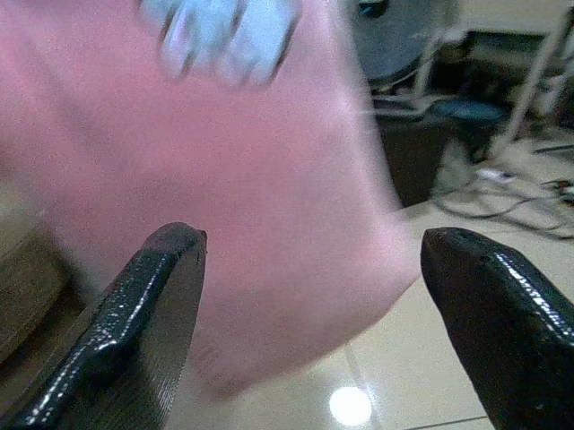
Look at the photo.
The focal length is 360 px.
(1) Is it more than 1 inch from the camera to the spot at pixel <521, 313>?
Solution: yep
(2) Ranking the spot at pixel <208, 83> and the spot at pixel <534, 349> by distance from the camera, which comes out farther?
Solution: spot at pixel <208, 83>
(3) How much more distant than the spot at pixel <233, 39> is the spot at pixel <389, 417>? Answer in inches. Digits only.
Solution: 18.5
(4) Depth reading at the spot at pixel <503, 275>? Answer in inches. Digits only.
Solution: 2.7
(5) Please give distance of the spot at pixel <233, 39> from the spot at pixel <534, 349>. Answer in inches. Digits only.
Solution: 7.1
(6) Depth of the spot at pixel <116, 292> from the viewer? Answer in inches. Digits only.
Solution: 2.5
